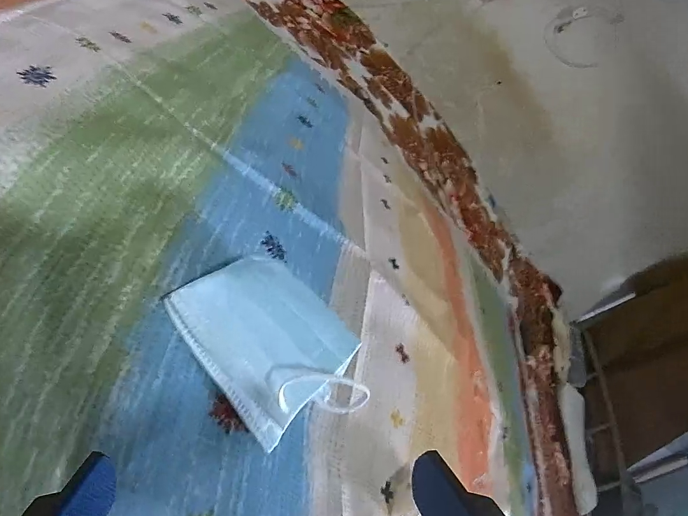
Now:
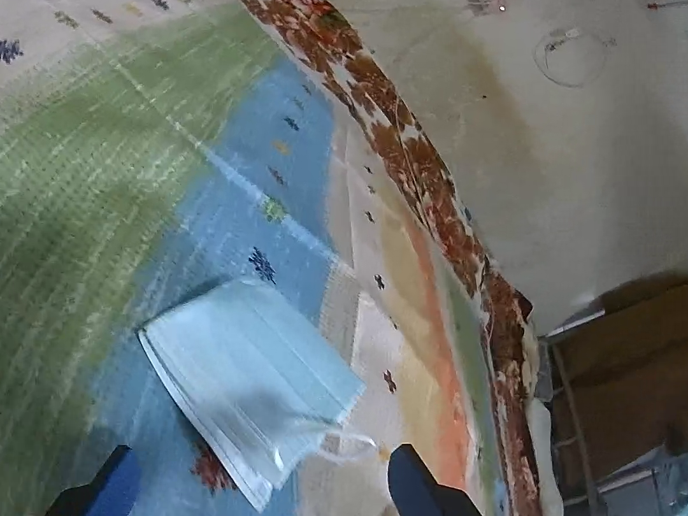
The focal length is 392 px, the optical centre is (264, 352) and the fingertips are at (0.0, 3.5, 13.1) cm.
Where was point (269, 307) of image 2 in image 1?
[274, 278]
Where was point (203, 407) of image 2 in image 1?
[219, 361]
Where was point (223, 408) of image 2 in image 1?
[236, 362]
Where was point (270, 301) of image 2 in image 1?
[275, 273]
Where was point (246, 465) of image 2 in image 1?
[257, 411]
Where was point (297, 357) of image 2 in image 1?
[299, 317]
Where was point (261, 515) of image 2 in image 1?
[271, 455]
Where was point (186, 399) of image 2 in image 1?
[204, 354]
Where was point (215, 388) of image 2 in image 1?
[228, 345]
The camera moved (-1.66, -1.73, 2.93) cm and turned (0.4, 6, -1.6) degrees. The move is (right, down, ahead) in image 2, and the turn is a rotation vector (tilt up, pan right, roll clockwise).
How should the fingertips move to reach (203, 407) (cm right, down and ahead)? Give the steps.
Match in image 1: (219, 361)
Lens distortion: small
Corrected for the turn = (219, 361) rotated by (-0.4, -6, 1.6) degrees = (176, 362)
Parallax in y = 362 − 407 = -45 px
Pixels from centre = 362 − 352 = 10 px
Depth = (focal length × move down − pixels from centre × move ahead) ÷ parallax = (392 × (-1.73) − 10 × 2.93) ÷ (-45) = (-678.16 − 29.3) ÷ (-45) = -707.46 ÷ (-45) = 15.7 cm
Right of the camera = (x − centre x) × depth ÷ focal length = (203 − 264) × 15.7 ÷ 392 = -2.4 cm
Down from the camera = (y − centre y) × depth ÷ focal length = (407 − 352) × 15.7 ÷ 392 = 2.2 cm
From the fingertips = (right, down, depth) − fingertips = (-2.4, 2.2, 15.7) − (0.0, 3.5, 13.1) = (-2.4, -1.3, 2.6) cm
Would the fingertips close on that exact spot? no
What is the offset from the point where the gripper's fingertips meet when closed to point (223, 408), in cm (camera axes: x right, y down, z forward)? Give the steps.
Match in image 1: (236, 362)
Lens distortion: small
Corrected for the turn = (236, 362) rotated by (-0.4, -6, 1.6) degrees = (194, 364)
Parallax in y = 364 − 408 = -44 px
Pixels from centre = 364 − 352 = 12 px
Depth = (focal length × move down − pixels from centre × move ahead) ÷ parallax = (392 × (-1.73) − 12 × 2.93) ÷ (-44) = (-678.16 − 35.16) ÷ (-44) = -713.32 ÷ (-44) = 16.2 cm
Right of the camera = (x − centre x) × depth ÷ focal length = (223 − 264) × 16.2 ÷ 392 = -1.7 cm
Down from the camera = (y − centre y) × depth ÷ focal length = (408 − 352) × 16.2 ÷ 392 = 2.3 cm
From the fingertips = (right, down, depth) − fingertips = (-1.7, 2.3, 16.2) − (0.0, 3.5, 13.1) = (-1.7, -1.2, 3.1) cm
Would the fingertips close on that exact spot? no
